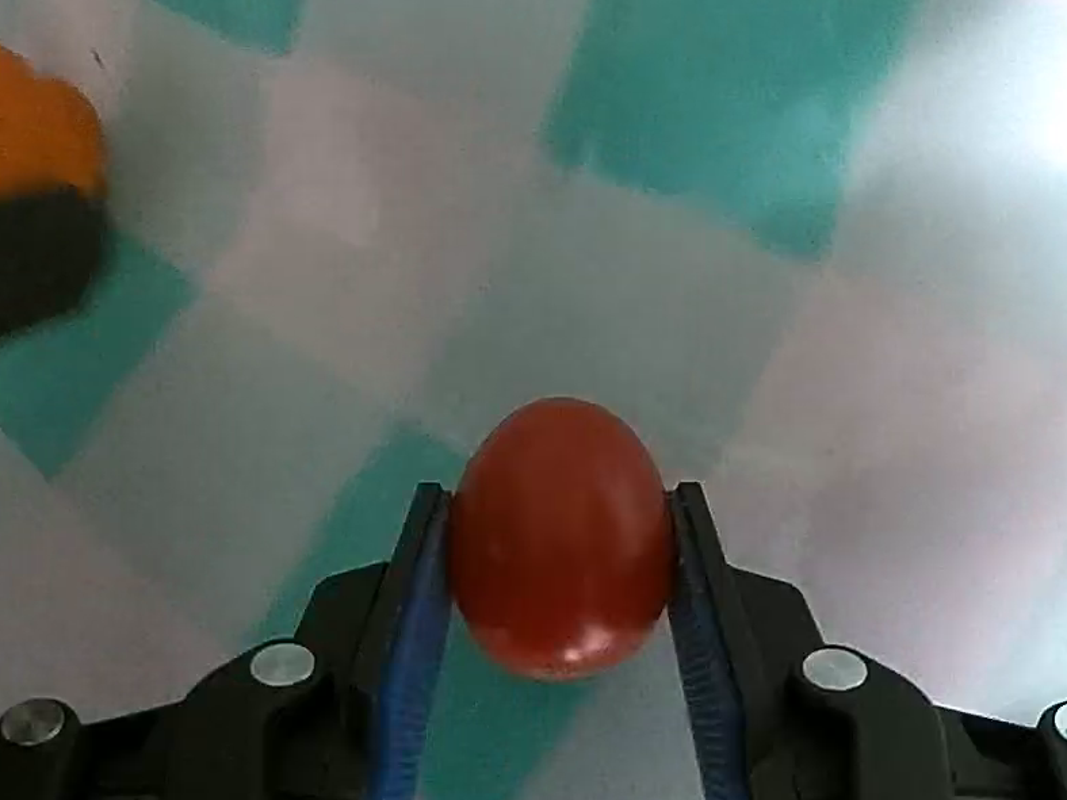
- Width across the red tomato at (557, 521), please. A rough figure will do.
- Best guess: 3 cm.
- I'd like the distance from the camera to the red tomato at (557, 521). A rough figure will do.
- It's roughly 10 cm from the lens.
